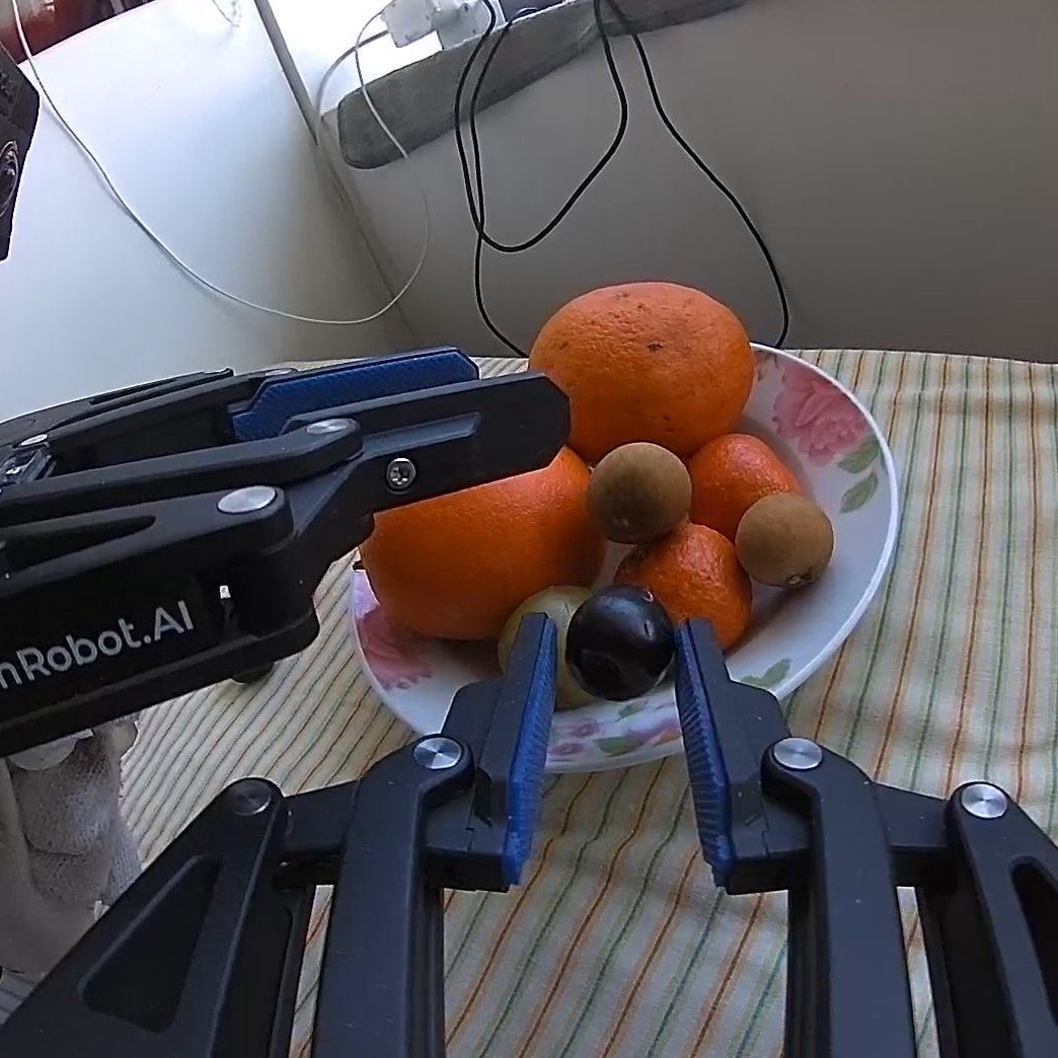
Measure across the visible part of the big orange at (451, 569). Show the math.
Physical span ~ 6.5 cm
Edge pixels: (376, 596), (589, 521)
Span in the image = sqrt((589 - 376)**2 + (596 - 521)**2) = 226 px
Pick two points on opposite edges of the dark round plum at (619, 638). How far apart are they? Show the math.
Physical span ~ 2.3 cm
Edge pixels: (619, 586), (619, 699)
Span in the image = 699 - 586 = 113 px
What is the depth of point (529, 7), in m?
0.434
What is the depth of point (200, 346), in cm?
47.2
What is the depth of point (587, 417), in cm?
18.5
